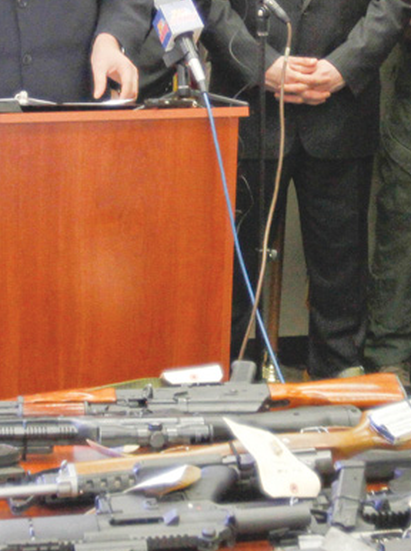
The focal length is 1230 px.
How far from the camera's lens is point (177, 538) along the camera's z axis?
4.73 feet

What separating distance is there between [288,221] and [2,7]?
190 centimetres

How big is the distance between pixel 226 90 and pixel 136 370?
1550 mm

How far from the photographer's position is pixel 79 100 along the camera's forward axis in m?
2.71

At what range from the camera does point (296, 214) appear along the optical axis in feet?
14.1

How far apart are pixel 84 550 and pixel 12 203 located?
91cm

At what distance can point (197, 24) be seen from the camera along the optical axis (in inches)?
91.8

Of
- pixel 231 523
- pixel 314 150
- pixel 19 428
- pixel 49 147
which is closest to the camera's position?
pixel 231 523

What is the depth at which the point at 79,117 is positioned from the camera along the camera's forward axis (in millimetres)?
2180

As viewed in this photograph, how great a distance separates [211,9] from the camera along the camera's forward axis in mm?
3486

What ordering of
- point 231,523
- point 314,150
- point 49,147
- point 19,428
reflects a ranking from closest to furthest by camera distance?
point 231,523 < point 19,428 < point 49,147 < point 314,150

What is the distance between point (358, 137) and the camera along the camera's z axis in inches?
143

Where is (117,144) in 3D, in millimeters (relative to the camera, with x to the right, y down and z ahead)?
(-159, -236, 2227)

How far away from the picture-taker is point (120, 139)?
7.30 ft

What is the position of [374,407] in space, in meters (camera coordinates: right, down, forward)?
(0.26, 0.20, 1.87)

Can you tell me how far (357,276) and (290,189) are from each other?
58 centimetres

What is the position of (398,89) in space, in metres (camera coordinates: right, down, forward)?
(0.64, -0.61, 4.00)

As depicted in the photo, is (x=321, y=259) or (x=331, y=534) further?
(x=321, y=259)

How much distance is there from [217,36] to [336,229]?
2.32ft

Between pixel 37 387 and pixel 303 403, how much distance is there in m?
0.58

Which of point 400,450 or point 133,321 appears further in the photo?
point 133,321

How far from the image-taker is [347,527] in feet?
4.98
